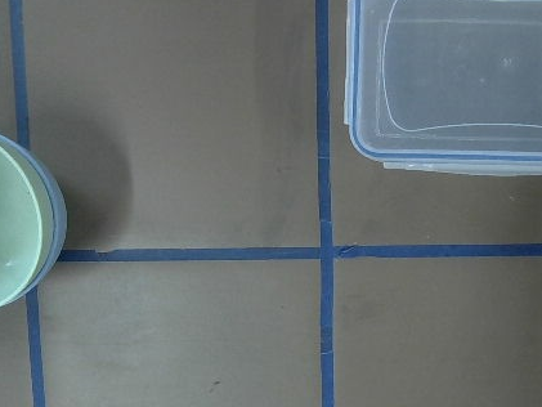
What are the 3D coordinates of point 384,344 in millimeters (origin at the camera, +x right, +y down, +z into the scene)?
(93, 116, 482)

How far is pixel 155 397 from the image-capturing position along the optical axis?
51.0cm

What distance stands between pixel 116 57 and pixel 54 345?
0.24m

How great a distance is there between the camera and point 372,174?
18.82 inches

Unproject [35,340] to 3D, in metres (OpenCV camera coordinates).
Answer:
(-0.199, 0.117, 0.521)

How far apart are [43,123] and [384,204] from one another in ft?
0.93

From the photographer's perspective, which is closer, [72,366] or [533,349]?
[533,349]

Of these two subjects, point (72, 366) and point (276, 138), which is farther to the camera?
point (72, 366)

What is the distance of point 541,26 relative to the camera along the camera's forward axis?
1.274 ft

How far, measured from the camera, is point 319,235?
485 millimetres

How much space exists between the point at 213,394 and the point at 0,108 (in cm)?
29.2

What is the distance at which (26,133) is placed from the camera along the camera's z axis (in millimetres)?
513

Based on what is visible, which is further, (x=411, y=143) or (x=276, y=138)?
(x=276, y=138)

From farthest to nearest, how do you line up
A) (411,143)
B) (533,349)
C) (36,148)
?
(36,148)
(533,349)
(411,143)

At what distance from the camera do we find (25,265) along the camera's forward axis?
0.50 m

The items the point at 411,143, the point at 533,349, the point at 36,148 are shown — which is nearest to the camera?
the point at 411,143

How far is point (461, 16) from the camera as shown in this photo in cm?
39.3

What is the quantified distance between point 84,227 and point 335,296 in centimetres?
21.5

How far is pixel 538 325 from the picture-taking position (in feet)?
1.53

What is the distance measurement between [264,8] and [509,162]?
225 mm

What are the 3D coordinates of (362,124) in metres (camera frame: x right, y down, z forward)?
(0.061, -0.053, 0.402)

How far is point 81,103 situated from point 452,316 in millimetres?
346

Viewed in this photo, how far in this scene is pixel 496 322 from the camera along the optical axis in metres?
0.47
